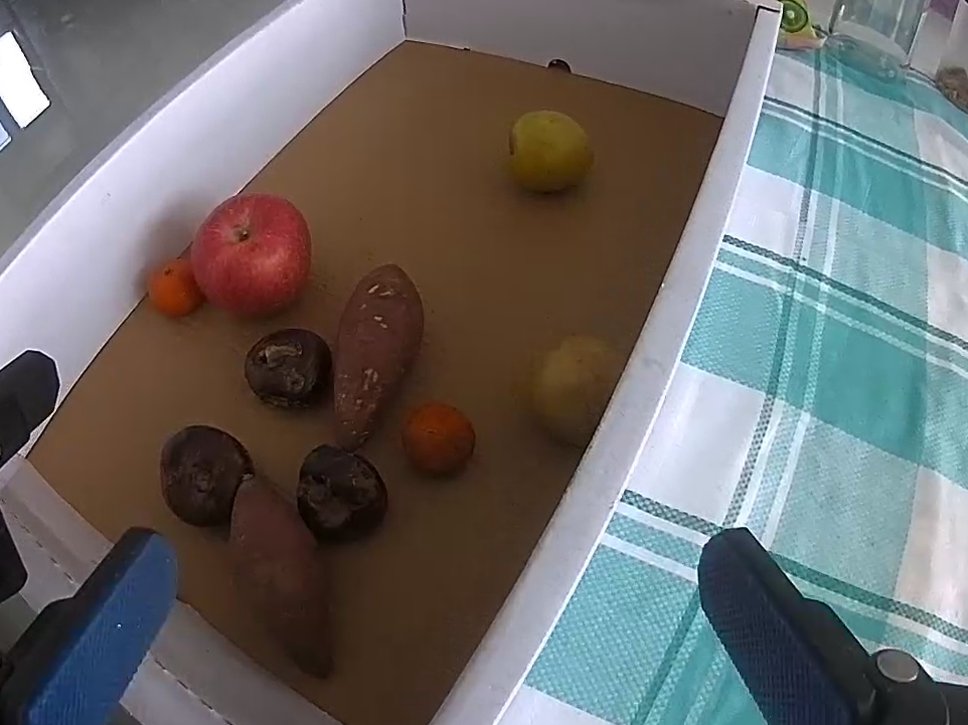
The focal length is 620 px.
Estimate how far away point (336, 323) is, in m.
0.335
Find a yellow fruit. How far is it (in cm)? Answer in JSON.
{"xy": [550, 150], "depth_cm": 33.8}
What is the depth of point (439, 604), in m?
0.251
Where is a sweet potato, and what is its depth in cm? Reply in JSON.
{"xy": [382, 322], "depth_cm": 28.8}
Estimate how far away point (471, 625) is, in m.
0.245
